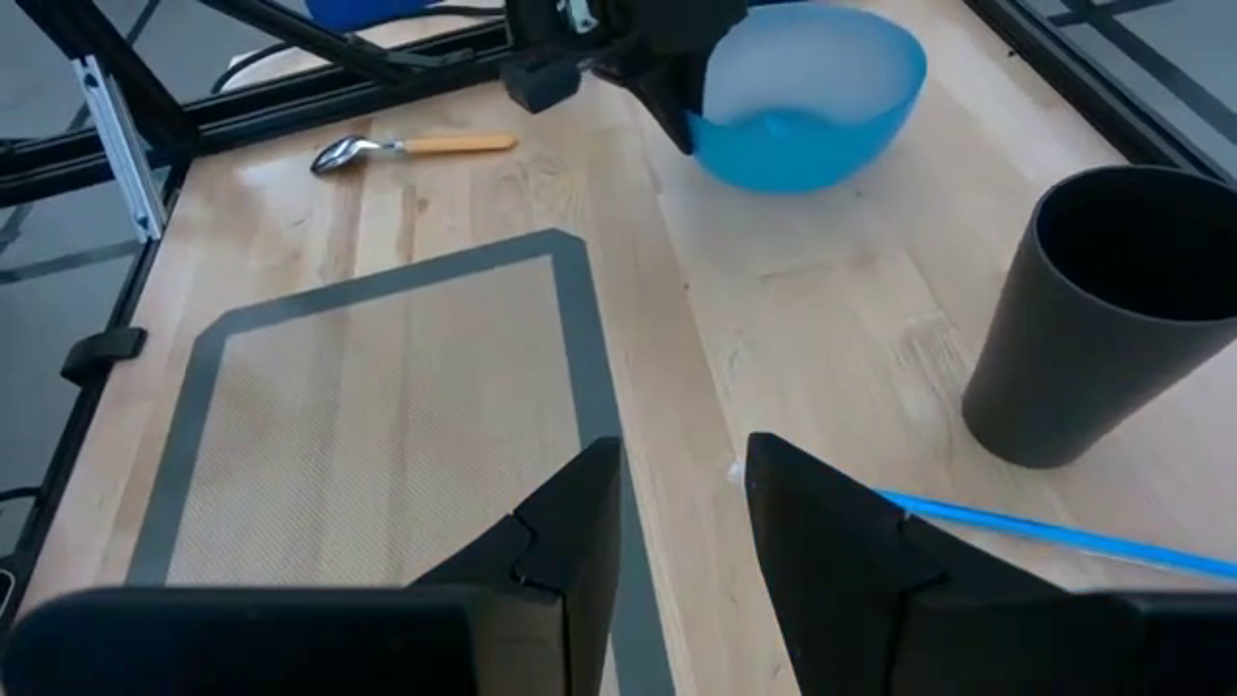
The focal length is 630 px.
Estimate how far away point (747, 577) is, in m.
0.299
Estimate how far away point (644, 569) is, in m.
0.309
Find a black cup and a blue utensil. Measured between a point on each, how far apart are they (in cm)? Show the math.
Black cup: pixel (1112, 319), depth ≈ 20.5 cm
Blue utensil: pixel (1044, 532), depth ≈ 28.5 cm
Difference in the image plane ≈ 9.9 cm
Depth difference = 28.5 - 20.5 = 8.0 cm
Total distance = sqrt(difference in the image plane^2 + depth difference^2) = sqrt(9.9^2 + 8.0^2) = 12.7 cm
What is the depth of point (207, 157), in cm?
60.4
